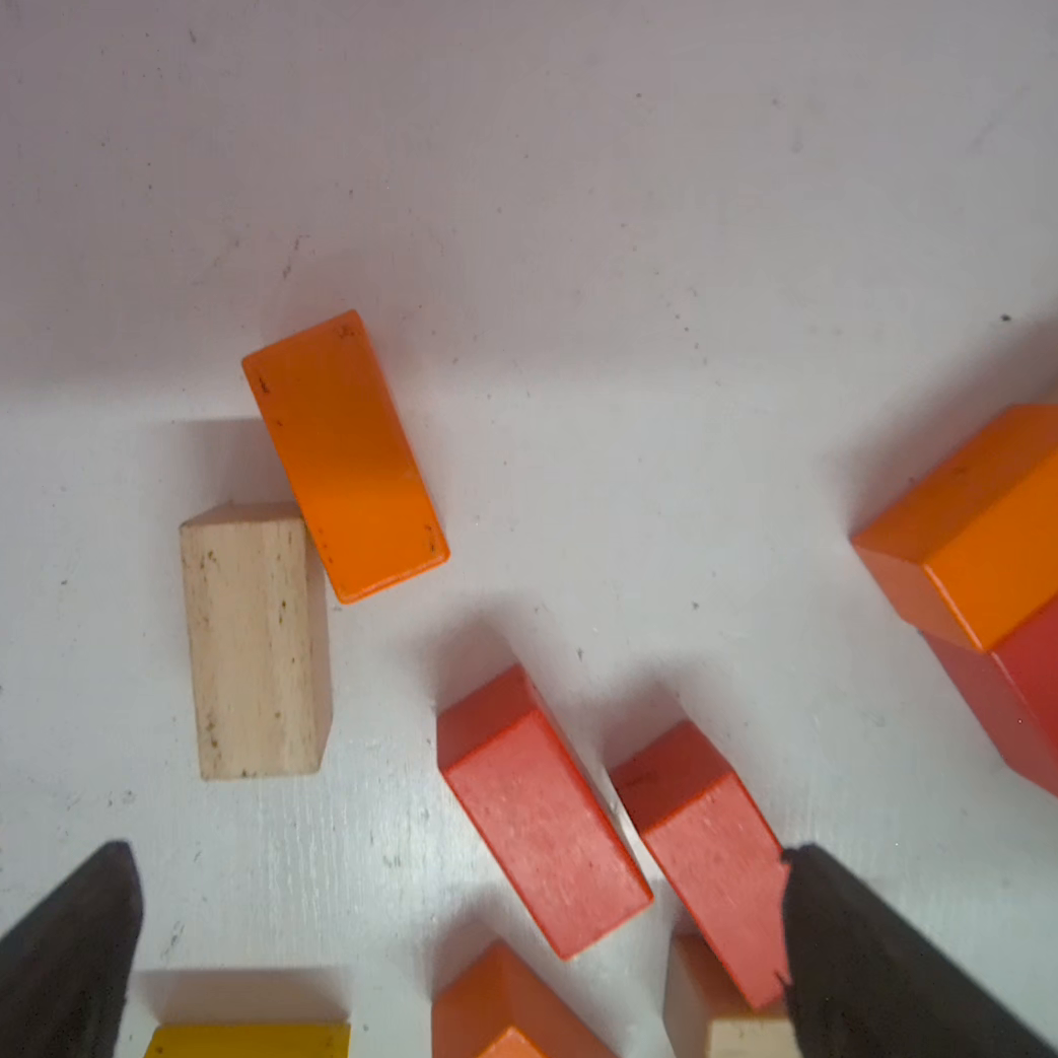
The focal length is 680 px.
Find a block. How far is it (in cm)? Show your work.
Position in the image: (314, 377)
Edges: (298, 334), (399, 583)
Size in pixels = √((399 − 298)² + (583 − 334)²) = 269 px
Real size ≈ 5.9 cm
Depth = focal length × real size / size in pixels = 680 × 5.9 / 269 = 14.9 cm
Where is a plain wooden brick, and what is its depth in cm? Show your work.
Position in the image: (254, 585)
Edges: (247, 506), (268, 775)
Size in pixels = √((268 − 247)² + (775 − 506)²) = 270 px
Real size ≈ 6.1 cm
Depth = focal length × real size / size in pixels = 680 × 6.1 / 270 = 15.4 cm
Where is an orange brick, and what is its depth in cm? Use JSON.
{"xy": [1045, 488], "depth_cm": 16.8}
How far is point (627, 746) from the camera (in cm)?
19.9
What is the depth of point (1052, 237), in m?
0.19
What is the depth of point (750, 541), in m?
0.19
